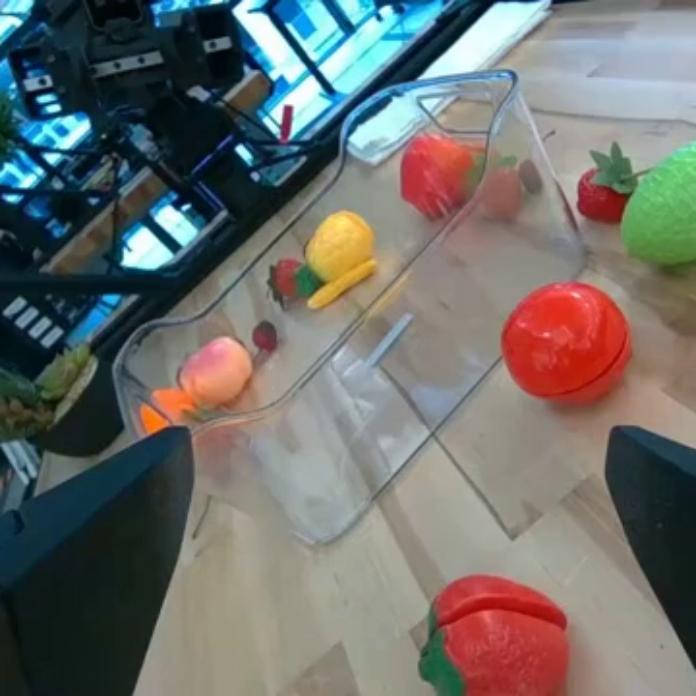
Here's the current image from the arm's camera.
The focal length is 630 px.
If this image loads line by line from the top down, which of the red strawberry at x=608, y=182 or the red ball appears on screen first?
the red strawberry
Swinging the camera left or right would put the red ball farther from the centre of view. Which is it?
left
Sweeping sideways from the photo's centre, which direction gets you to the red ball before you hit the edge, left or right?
right
